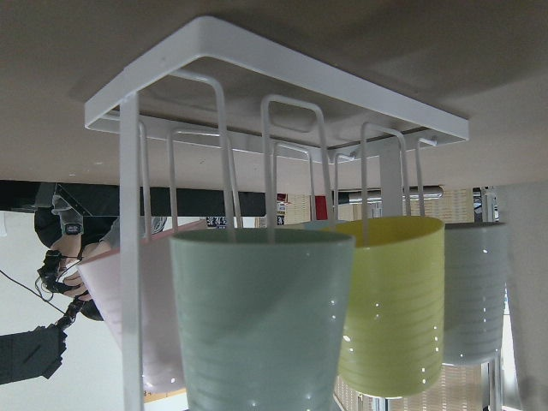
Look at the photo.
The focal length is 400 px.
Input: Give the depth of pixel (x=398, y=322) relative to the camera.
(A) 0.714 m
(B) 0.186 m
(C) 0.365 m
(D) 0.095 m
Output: B
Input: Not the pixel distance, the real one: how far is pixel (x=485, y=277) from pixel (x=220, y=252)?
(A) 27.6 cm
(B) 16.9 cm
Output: B
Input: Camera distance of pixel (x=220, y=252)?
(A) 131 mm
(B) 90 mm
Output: A
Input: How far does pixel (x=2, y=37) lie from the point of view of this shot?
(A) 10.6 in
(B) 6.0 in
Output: B
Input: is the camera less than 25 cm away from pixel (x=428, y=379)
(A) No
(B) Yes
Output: B
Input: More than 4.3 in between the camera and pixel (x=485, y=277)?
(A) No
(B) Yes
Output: B
